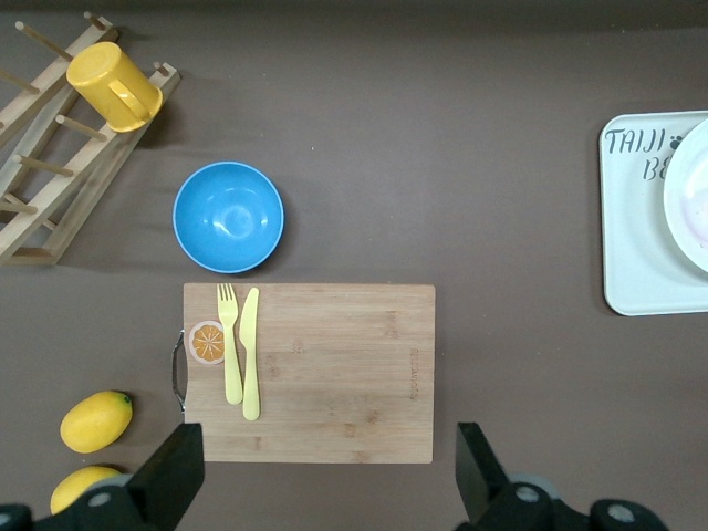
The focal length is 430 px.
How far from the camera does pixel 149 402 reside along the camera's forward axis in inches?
22.72

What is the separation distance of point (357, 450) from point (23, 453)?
1.491ft

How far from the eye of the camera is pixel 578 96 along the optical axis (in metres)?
0.567

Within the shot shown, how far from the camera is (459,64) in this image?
0.566 metres

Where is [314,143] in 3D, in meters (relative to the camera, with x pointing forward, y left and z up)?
(0.569, 0.057, 0.169)

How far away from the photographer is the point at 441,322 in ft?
1.886

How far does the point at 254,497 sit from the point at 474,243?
0.454 m

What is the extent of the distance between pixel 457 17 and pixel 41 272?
654 mm

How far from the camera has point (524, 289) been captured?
1.883 feet

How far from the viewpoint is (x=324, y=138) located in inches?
22.39

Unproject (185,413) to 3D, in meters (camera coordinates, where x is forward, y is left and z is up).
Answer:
(0.563, 0.228, -0.189)

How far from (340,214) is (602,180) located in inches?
13.87

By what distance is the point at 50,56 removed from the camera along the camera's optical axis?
566 mm

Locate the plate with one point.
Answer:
(693, 205)

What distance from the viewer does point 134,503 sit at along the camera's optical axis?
10.6cm
